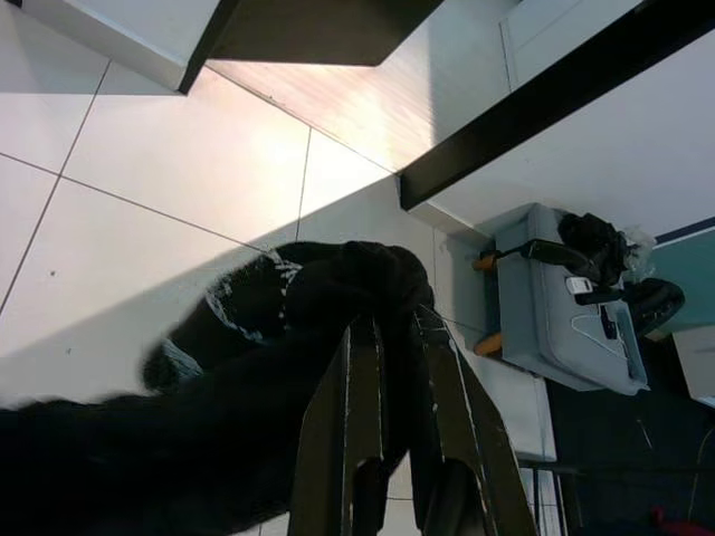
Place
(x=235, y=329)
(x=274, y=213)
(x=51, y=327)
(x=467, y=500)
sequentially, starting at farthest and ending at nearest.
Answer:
(x=274, y=213) → (x=51, y=327) → (x=235, y=329) → (x=467, y=500)

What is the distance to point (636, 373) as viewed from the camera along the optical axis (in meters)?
1.360

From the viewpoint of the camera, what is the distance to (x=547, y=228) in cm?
130.5

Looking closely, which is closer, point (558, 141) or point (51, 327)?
point (51, 327)

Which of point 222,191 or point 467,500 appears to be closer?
point 467,500

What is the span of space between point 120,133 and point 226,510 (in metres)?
0.991

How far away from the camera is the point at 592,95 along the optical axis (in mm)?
1018

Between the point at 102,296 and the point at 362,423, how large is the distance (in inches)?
35.12

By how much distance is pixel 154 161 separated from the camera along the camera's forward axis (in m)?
0.947

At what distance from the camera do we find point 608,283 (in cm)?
132.4

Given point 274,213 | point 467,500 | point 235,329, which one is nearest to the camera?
point 467,500

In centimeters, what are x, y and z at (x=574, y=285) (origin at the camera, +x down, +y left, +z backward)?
(5.3, -58.7, -125.3)

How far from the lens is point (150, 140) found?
952 millimetres

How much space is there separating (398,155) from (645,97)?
0.673m

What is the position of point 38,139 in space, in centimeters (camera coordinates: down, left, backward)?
(-23.4, 59.4, -83.2)

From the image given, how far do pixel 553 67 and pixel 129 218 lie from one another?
3.368ft

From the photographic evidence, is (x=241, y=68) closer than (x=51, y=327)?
No

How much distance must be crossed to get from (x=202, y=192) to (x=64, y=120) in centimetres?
28.1

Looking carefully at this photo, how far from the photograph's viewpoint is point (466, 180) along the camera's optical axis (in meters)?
1.266

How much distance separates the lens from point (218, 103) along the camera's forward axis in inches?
42.18

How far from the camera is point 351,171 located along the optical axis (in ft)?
4.232

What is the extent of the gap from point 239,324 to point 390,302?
6.8 centimetres

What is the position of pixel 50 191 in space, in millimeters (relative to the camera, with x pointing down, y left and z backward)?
(-136, 565, -823)
